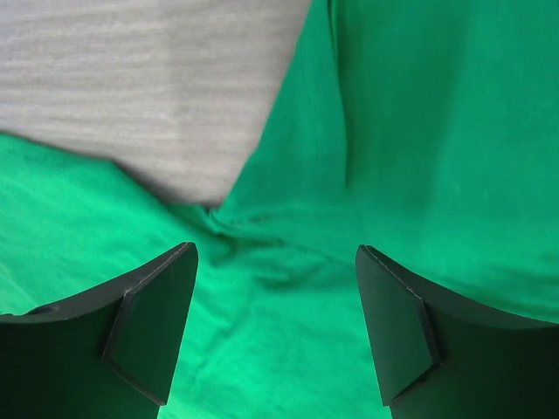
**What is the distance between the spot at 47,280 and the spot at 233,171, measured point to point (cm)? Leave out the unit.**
26.1

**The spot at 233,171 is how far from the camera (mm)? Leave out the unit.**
196

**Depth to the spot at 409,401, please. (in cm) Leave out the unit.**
8.9

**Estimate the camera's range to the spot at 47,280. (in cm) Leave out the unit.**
33.3

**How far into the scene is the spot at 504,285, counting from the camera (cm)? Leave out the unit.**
16.5

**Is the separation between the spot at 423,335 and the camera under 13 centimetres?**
Yes.

